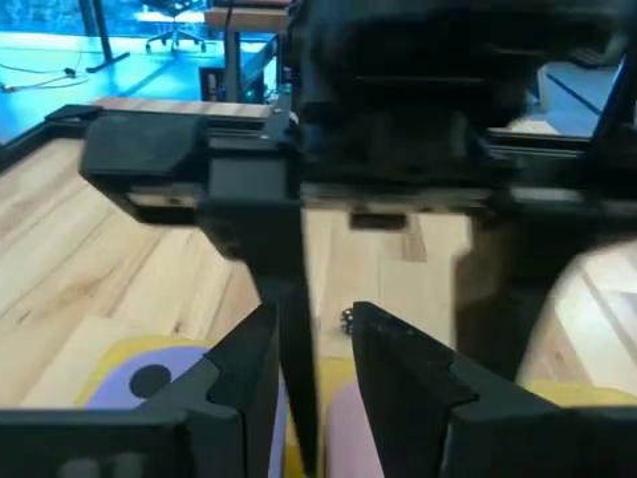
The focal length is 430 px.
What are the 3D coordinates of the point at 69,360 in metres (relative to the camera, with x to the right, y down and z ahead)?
(-0.167, 0.082, 0.273)

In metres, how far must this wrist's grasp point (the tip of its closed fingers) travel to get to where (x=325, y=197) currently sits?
0.040

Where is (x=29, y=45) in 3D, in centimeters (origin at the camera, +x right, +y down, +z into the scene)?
(-314.4, -210.8, 439.7)

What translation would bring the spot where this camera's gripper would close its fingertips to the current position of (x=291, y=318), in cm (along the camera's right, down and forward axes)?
(-0.8, 0.2, 0.9)

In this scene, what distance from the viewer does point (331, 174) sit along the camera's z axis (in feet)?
0.414

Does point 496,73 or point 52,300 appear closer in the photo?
point 496,73

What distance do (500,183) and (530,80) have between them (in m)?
0.031

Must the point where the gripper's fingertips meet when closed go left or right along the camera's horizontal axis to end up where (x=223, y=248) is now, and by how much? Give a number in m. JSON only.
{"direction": "left", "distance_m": 0.031}

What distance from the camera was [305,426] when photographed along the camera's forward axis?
11.7 centimetres

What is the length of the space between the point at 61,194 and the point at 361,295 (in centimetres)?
34.6

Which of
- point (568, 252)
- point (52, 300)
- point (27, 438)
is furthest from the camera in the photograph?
point (52, 300)

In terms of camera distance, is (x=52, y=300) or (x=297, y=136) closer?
(x=297, y=136)

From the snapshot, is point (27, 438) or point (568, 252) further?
point (568, 252)

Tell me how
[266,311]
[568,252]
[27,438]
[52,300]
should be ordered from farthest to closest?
[52,300], [568,252], [266,311], [27,438]

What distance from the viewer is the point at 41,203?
1.415 feet

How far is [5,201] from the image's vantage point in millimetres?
432

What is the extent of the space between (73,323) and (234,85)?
1.663 m

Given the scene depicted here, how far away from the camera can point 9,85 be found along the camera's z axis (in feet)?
11.267

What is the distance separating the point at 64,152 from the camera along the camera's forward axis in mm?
539

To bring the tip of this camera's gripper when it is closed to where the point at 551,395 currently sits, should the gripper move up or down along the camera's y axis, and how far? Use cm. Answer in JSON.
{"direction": "down", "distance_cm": 5.0}

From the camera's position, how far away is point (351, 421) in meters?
0.165

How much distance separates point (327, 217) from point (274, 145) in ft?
1.053

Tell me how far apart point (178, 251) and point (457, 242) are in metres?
0.259

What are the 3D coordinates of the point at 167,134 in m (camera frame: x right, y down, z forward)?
(-0.041, -0.029, 0.114)

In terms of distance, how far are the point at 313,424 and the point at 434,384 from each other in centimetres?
6.2

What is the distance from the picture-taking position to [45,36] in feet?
14.430

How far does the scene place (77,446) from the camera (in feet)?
0.110
